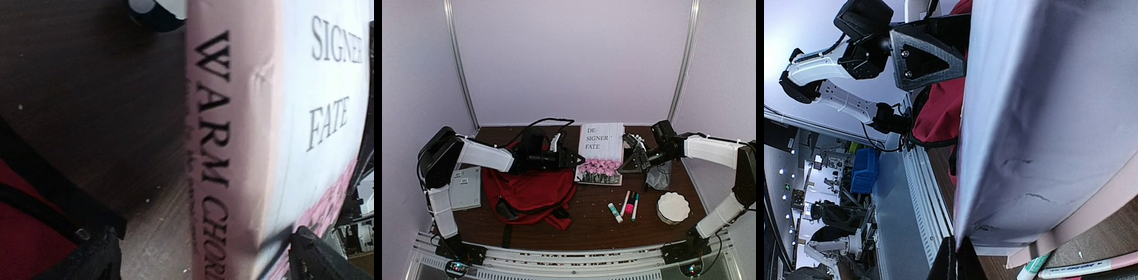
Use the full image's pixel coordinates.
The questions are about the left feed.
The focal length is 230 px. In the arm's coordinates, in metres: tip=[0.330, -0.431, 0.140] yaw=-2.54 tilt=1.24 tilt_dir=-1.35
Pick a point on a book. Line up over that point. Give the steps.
Book: at (253, 120)
Where the gripper would land: (205, 241)
Offset right in the image ≈ -0.036 m, after correcting for the viewing angle (in raw pixels, the point is right of the landing spot)
Offset up in the image ≈ 0.022 m
Image right, in the arm's axes = (cos(yaw), sin(yaw)) = (cos(-2.54), sin(-2.54)) = (-0.824, -0.566)
Image up, in the arm's axes = (-sin(yaw), cos(yaw)) = (0.566, -0.824)
Move = offset right × image right + offset up × image up = -0.036 × (-0.824, -0.566) + 0.022 × (0.566, -0.824) = (0.042, 0.002) m
Goal = tip + move = (0.330, -0.431) + (0.042, 0.002) = (0.372, -0.429) m
Length of the move = √(0.042² + 0.002²) = 0.042 m
Already lined up (within 0.02 m)? 0.042 ≥ 0.02, so no
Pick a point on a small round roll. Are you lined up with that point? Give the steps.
Small round roll: at (156, 6)
Where the gripper would land: (205, 241)
Offset right in the image ≈ -0.026 m
Offset up in the image ≈ 0.259 m
Image right, in the arm's axes = (cos(yaw), sin(yaw)) = (cos(-2.54), sin(-2.54)) = (-0.824, -0.566)
Image up, in the arm's axes = (-sin(yaw), cos(yaw)) = (0.566, -0.824)
Move = offset right × image right + offset up × image up = -0.026 × (-0.824, -0.566) + 0.259 × (0.566, -0.824) = (0.168, -0.199) m
Goal = tip + move = (0.330, -0.431) + (0.168, -0.199) = (0.498, -0.630) m
Length of the move = √(0.168² + (-0.199)²) = 0.260 m
Lined up (within 0.02 m)? 0.260 ≥ 0.02, so no
